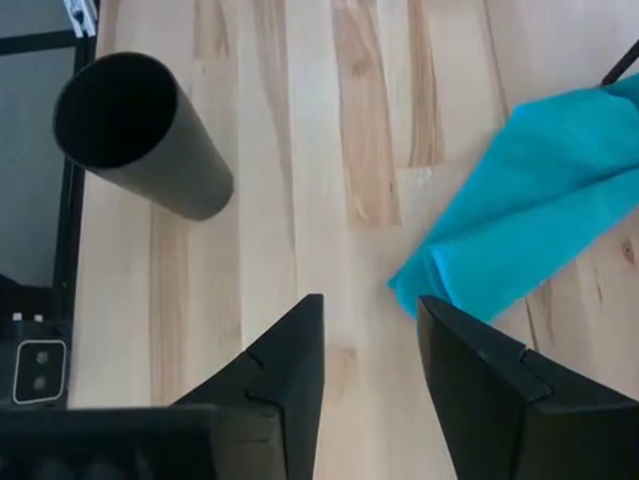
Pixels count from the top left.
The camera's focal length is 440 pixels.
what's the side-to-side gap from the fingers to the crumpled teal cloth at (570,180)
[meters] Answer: right 0.169
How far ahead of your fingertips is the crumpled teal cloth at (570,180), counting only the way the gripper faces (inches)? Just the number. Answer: 9.3
